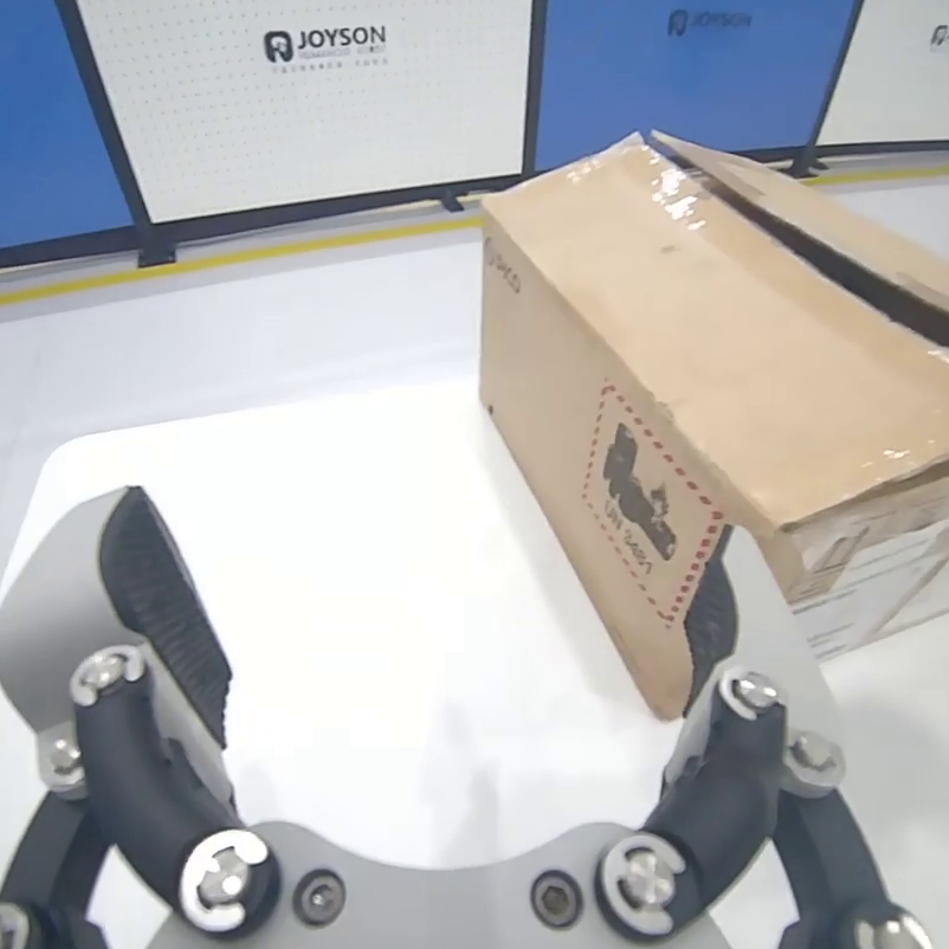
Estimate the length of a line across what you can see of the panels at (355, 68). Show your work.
Real span ≈ 150.1 cm
Edges: (82, 68), (536, 68)
Span in pixels = 536 − 82 = 454 px
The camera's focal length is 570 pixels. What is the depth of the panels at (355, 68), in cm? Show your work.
Distance from the camera = focal length × real span ÷ span in pixels = 570 × 150.1 ÷ 454 = 188.5 cm
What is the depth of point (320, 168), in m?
2.043
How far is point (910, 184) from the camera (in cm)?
250.1
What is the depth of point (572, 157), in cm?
226.5
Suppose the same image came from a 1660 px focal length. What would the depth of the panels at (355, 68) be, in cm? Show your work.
Distance from the camera = focal length × real span ÷ span in pixels = 1660 × 150.1 ÷ 454 = 548.8 cm
